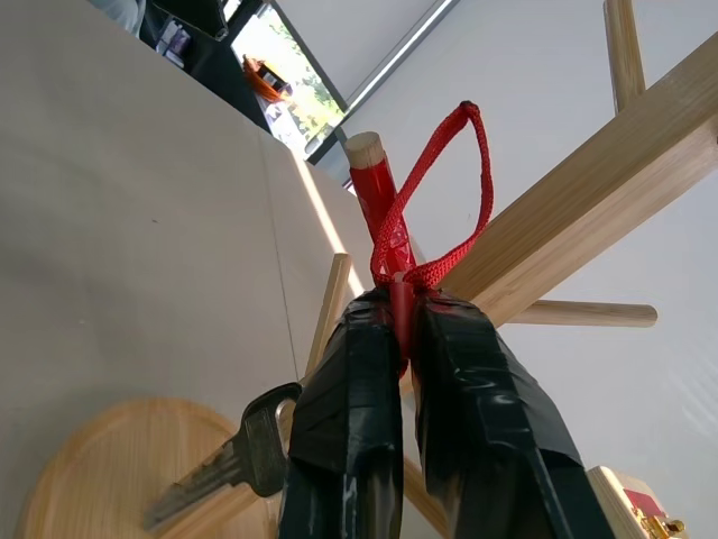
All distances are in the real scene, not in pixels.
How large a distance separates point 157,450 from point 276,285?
7.92 inches

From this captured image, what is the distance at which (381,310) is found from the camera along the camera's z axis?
8.2 cm

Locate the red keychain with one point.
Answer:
(438, 189)

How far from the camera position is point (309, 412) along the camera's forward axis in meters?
0.065

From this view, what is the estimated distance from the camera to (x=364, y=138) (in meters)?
0.097

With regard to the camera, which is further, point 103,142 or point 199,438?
point 103,142

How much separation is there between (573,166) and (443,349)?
0.065m

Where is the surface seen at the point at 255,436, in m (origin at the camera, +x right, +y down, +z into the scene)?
(-0.032, 0.056, 0.147)

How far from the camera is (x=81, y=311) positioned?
9.62 inches

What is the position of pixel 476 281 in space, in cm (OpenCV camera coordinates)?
(3.0, 0.3, 10.9)

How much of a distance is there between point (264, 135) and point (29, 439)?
533mm

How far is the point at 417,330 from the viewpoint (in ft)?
0.270

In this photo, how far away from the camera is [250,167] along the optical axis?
0.536 m

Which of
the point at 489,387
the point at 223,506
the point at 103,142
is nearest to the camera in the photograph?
the point at 489,387

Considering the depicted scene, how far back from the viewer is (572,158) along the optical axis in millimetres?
106

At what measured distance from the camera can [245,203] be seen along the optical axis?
18.25 inches

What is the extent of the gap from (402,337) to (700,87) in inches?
3.38

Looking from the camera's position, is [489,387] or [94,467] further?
[94,467]
